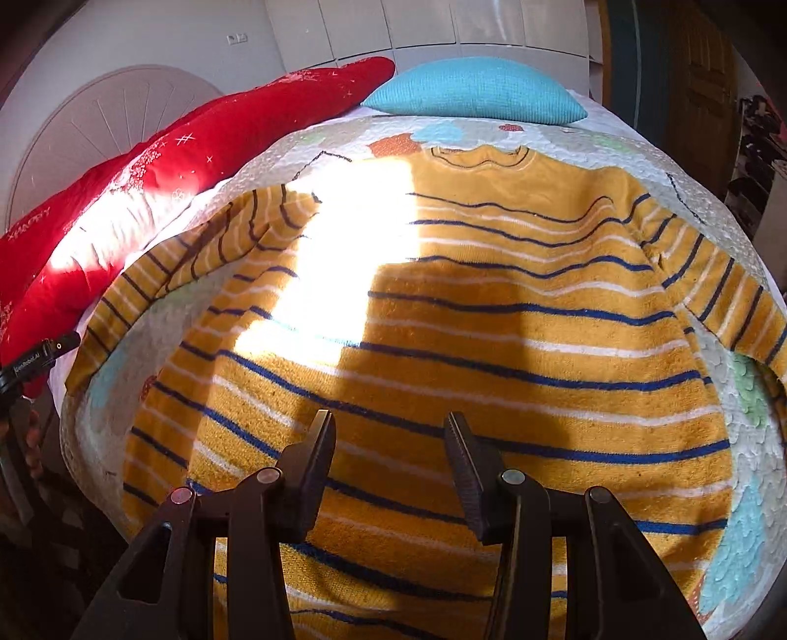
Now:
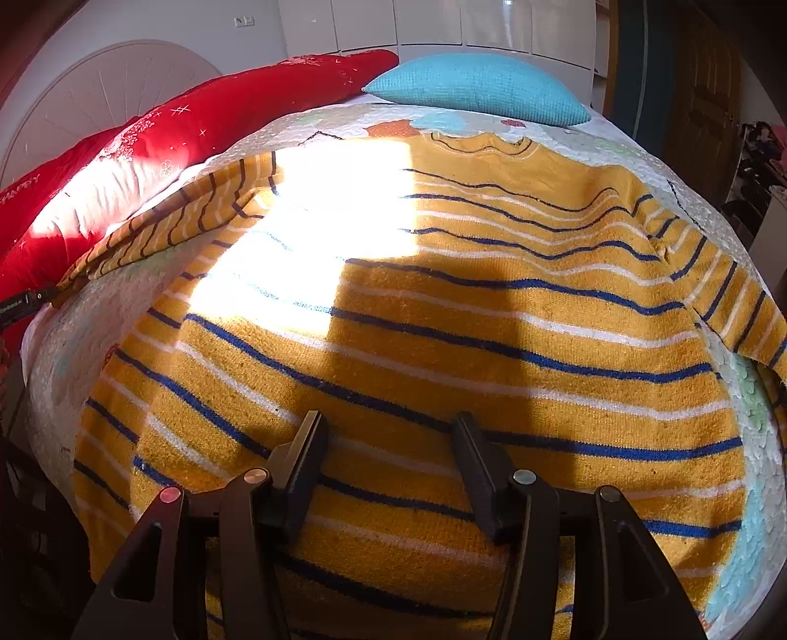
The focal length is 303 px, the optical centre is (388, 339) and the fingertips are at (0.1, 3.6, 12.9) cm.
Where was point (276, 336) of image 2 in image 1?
[301, 366]
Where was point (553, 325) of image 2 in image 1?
[544, 344]
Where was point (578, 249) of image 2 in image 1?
[570, 267]
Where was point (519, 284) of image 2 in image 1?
[514, 308]
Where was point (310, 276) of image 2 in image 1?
[329, 311]
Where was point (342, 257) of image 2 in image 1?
[355, 290]
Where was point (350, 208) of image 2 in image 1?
[360, 238]
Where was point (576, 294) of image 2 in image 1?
[566, 315]
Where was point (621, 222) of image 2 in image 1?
[613, 235]
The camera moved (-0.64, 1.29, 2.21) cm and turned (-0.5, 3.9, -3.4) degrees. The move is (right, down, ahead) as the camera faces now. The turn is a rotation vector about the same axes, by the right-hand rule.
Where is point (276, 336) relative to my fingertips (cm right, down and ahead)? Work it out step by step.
Match in image 1: (301, 366)
Lens distortion: small
Without the rotation = (301, 366) rotated by (0.5, -3.9, 3.4) degrees = (277, 358)
Shift in y = 358 - 336 = 22 px
Pixels from centre = 358 - 339 = 19 px
Depth = (focal length * move down - pixels from centre * move ahead) / shift = (303 * 1.29 - 19 * 2.21) / 22 = (390.87 - 41.99) / 22 = 348.88 / 22 = 15.9 cm
Right of the camera ≈ -6.2 cm
Down from the camera ≈ -0.2 cm
Offset = (right, down, depth) - fingertips = (-6.2, -0.2, 15.9) - (0.1, 3.6, 12.9) = (-6.3, -3.8, 3.0) cm
Would the fingertips close on that exact spot? no
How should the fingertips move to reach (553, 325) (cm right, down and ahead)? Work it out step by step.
Match in image 1: (544, 344)
Lens distortion: large, but it has little effect on this depth
Without the rotation = (544, 344) rotated by (0.5, -3.9, 3.4) degrees = (518, 350)
Shift in x = 518 - 553 = -35 px
Pixels from centre = 518 - 388 = 130 px
Depth = (focal length * move right - pixels from centre * move ahead) / shift = (303 * (-0.64) - 130 * 2.21) / (-35) = (-193.92 - 287.3) / (-35) = -481.22 / (-35) = 13.7 cm
Right of the camera ≈ 8.3 cm
Down from the camera ≈ -0.7 cm
Offset = (right, down, depth) - fingertips = (8.3, -0.7, 13.7) - (0.1, 3.6, 12.9) = (8.2, -4.3, 0.8) cm
Would the fingertips close on that exact spot? no
